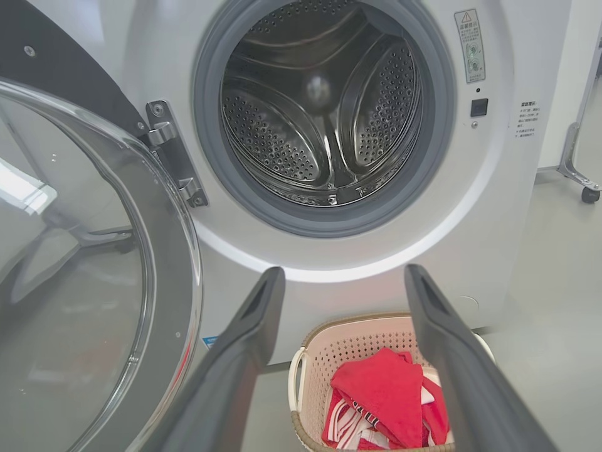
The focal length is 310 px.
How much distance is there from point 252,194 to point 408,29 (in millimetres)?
271

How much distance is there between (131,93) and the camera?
34.2 cm

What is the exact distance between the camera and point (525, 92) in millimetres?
326

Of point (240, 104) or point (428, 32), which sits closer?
point (428, 32)

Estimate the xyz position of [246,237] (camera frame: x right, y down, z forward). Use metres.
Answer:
(-0.078, 0.018, 0.463)

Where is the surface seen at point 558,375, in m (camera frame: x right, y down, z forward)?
(0.446, 0.262, 0.477)

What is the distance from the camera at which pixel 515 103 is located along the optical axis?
0.333 metres

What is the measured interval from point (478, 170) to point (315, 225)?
24.2cm

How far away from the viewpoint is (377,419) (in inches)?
15.65

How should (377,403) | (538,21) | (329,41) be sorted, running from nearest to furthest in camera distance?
(538,21), (377,403), (329,41)

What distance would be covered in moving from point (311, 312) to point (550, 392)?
0.420 meters

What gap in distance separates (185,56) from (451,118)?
1.021 feet

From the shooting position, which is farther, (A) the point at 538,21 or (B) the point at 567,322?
(B) the point at 567,322

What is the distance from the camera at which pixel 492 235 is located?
0.437 meters

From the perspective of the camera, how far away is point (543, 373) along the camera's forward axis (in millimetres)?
486

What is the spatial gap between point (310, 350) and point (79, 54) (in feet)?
1.490

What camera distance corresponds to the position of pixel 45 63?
236mm

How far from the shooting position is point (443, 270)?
0.473 m

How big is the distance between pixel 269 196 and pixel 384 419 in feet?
1.088

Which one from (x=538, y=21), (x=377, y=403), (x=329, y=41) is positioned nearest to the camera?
(x=538, y=21)

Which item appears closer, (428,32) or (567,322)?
(428,32)

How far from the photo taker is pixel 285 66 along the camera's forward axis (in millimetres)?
635

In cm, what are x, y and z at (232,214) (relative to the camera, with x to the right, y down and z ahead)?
(-9.3, -1.5, 44.3)
